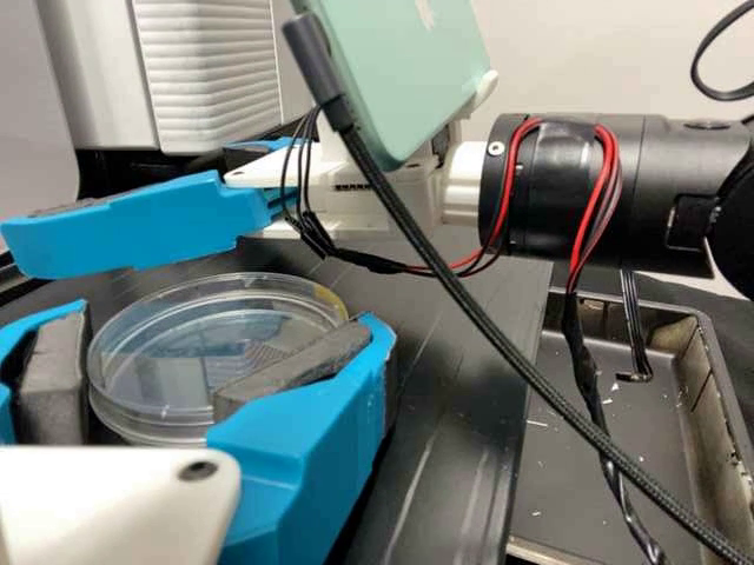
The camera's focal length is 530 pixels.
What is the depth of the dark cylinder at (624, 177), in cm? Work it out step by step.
True size ≈ 5.0 cm
Opposite edges: (615, 267), (631, 116)
Size in the image = √((631 − 615)² + (267 − 116)²) = 152 px
Depth = focal length × true size / size in the image = 530 × 5.0 / 152 = 17.4 cm
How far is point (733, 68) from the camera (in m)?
0.502
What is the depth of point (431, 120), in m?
0.159
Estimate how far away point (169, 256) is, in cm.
22.4
